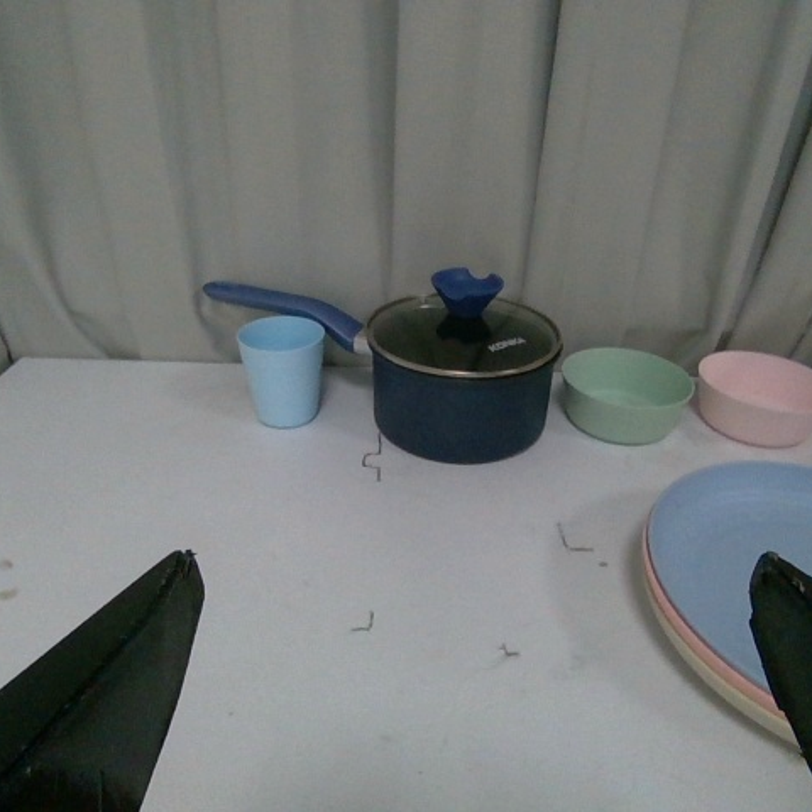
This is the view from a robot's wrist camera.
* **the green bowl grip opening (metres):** 0.11
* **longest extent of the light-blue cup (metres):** 0.10
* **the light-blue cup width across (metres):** 0.06
